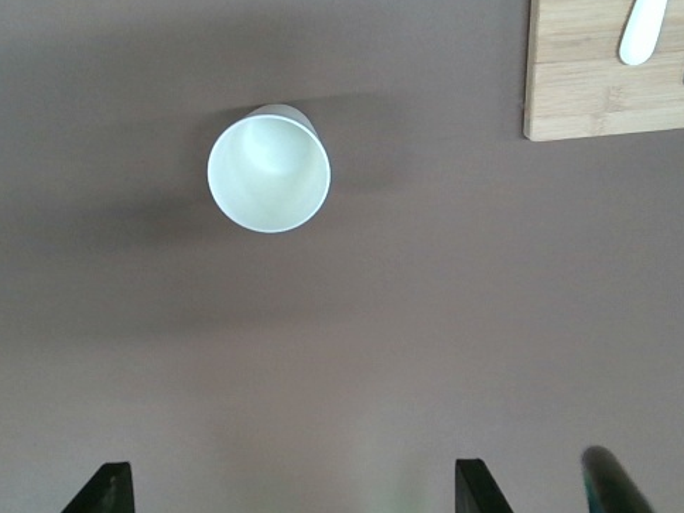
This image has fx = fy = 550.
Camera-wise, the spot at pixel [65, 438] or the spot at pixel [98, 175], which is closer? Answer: the spot at pixel [98, 175]
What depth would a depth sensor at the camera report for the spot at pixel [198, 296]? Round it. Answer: 18 inches
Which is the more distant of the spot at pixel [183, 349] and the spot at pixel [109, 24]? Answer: the spot at pixel [183, 349]
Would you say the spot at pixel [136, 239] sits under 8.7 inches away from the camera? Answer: no
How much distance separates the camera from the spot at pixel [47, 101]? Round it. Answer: 15 inches
